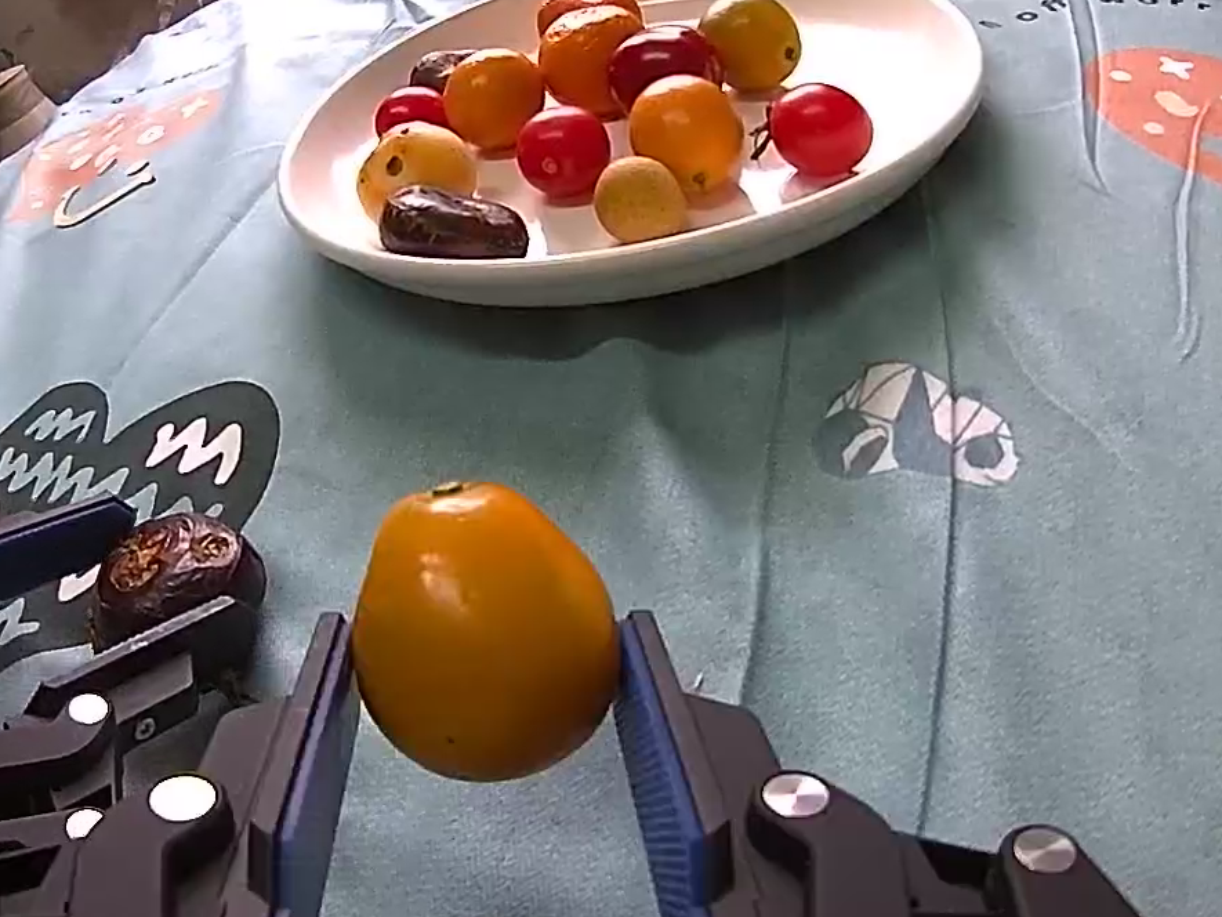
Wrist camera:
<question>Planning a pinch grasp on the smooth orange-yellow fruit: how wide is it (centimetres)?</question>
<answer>3.6 cm.</answer>
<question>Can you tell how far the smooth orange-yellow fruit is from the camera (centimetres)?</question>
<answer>10.4 cm.</answer>
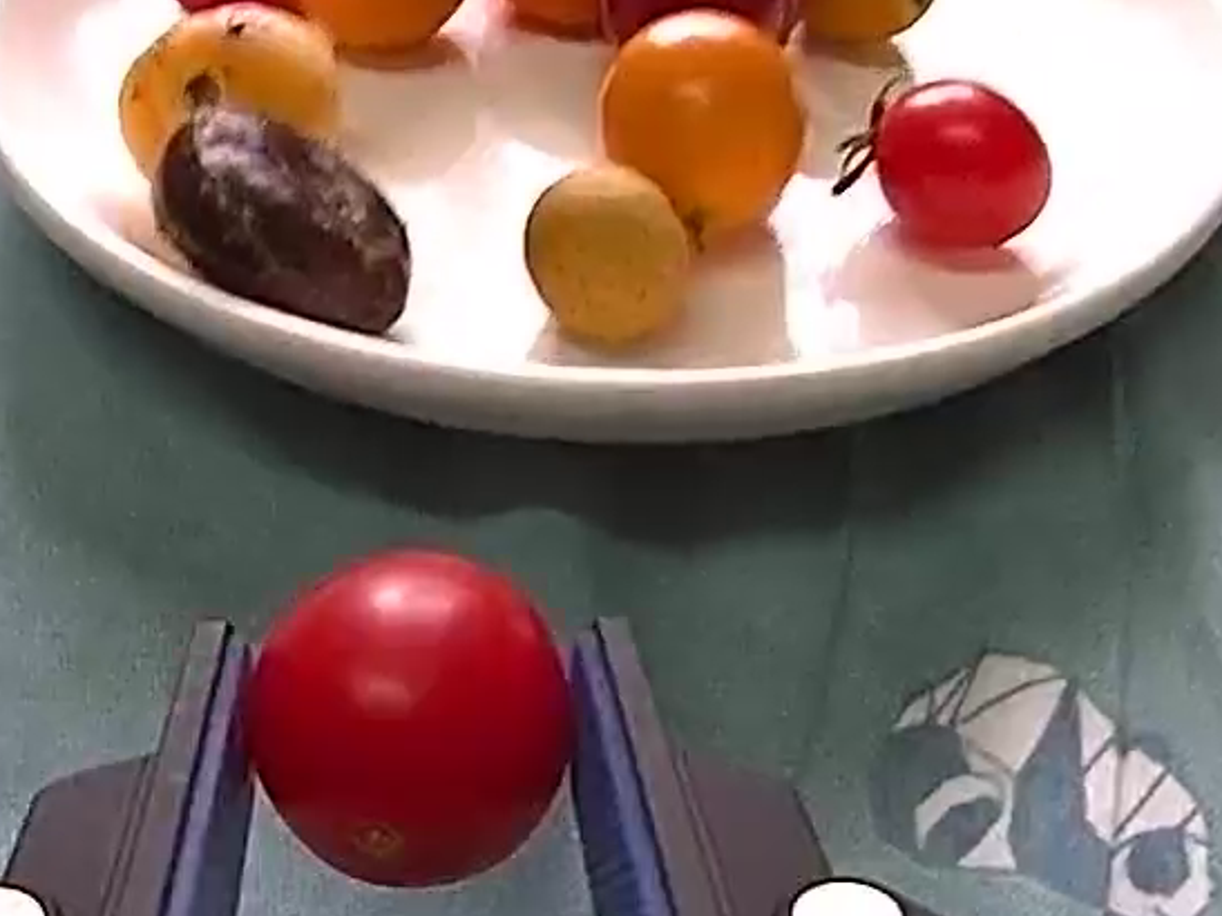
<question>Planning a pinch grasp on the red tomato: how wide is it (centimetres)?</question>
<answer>2.9 cm.</answer>
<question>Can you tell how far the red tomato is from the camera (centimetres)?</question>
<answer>10.8 cm.</answer>
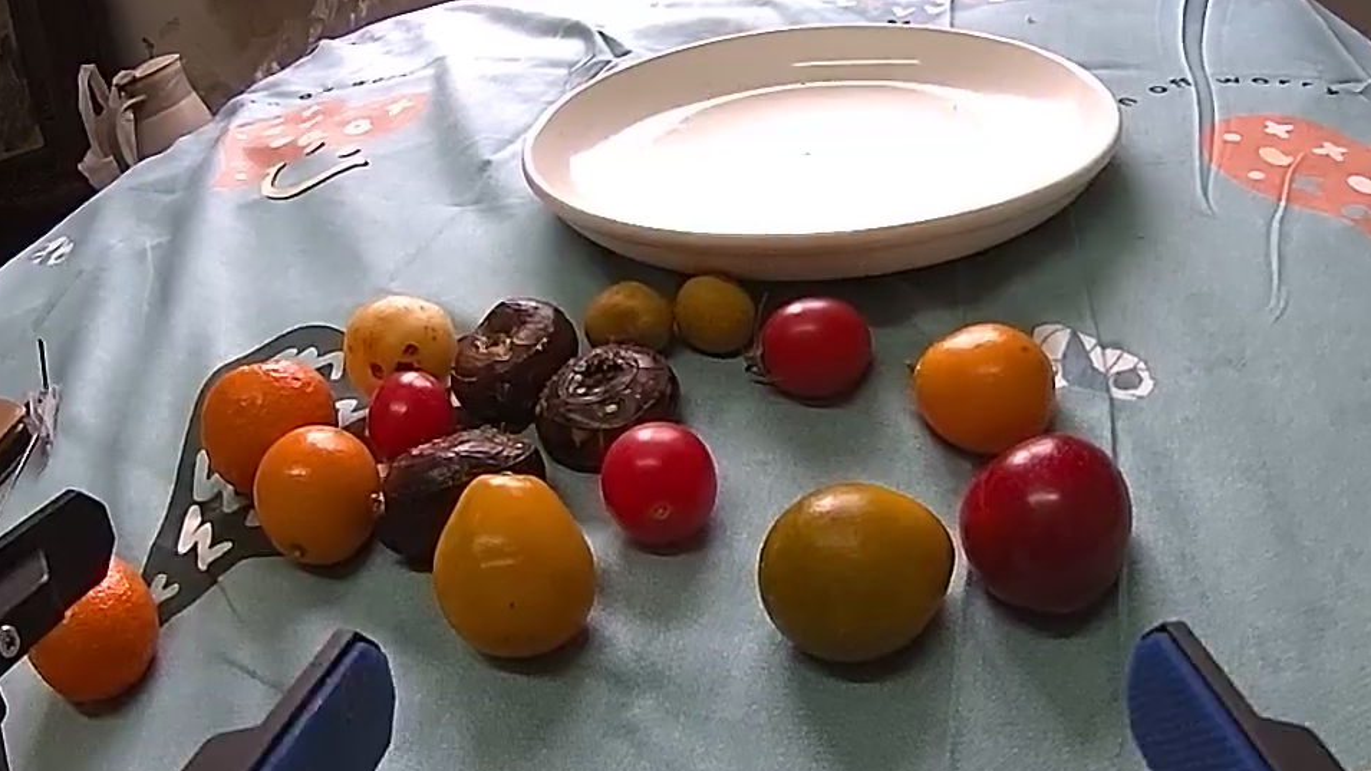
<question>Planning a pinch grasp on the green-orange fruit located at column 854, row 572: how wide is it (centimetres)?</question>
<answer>4.0 cm.</answer>
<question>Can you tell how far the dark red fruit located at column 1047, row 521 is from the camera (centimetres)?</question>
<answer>17.6 cm.</answer>
